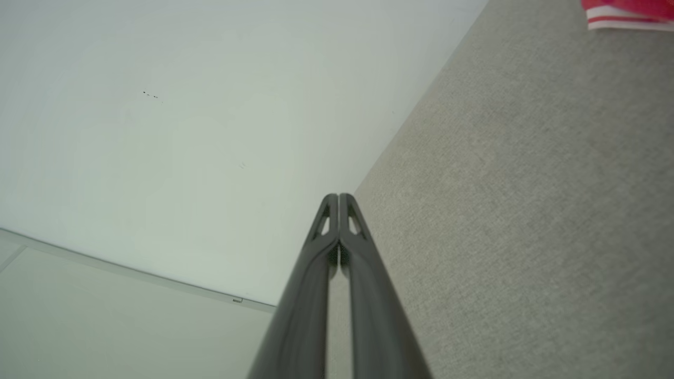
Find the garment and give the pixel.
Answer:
(626, 12)

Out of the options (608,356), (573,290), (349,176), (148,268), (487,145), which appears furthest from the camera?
(148,268)

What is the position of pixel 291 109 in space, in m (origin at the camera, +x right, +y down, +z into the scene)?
(-0.103, -0.181, 0.614)

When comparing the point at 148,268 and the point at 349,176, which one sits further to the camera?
the point at 148,268

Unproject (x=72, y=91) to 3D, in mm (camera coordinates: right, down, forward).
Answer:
(-631, -224, 591)

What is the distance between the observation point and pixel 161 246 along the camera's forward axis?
91.2 cm

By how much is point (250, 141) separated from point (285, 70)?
0.204 metres

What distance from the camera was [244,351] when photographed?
1012 millimetres

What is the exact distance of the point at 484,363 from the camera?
15.7 centimetres

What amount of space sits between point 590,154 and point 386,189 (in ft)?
0.766

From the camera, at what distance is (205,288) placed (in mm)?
1059

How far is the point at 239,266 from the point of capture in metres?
0.963

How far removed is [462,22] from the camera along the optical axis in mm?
502

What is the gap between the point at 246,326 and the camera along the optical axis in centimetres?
108.4

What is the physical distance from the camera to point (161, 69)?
569mm

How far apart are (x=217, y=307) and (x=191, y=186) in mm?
617

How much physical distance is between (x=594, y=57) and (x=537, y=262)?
14.2 centimetres

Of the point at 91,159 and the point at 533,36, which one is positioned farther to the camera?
the point at 91,159

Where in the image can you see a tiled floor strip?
[105,316]
